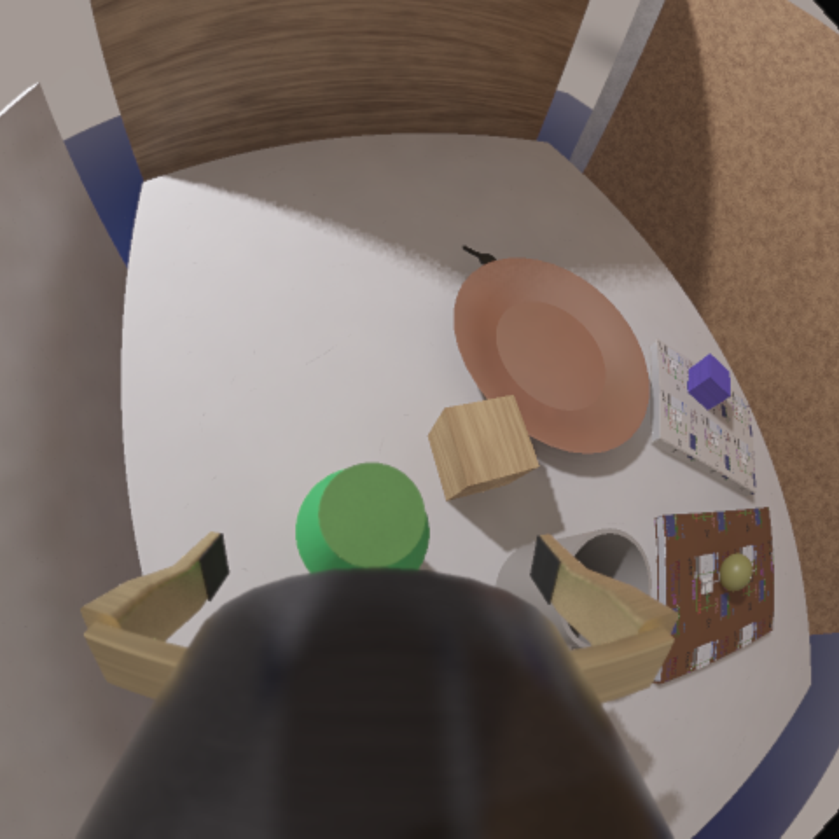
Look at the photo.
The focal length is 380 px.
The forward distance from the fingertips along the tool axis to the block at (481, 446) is 136 mm.
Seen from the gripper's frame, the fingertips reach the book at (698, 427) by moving 358 mm right, 1 mm up and 212 mm forward.
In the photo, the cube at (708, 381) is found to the right of the gripper.
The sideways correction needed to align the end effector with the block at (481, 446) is 67 mm right.
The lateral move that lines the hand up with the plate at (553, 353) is 171 mm right.
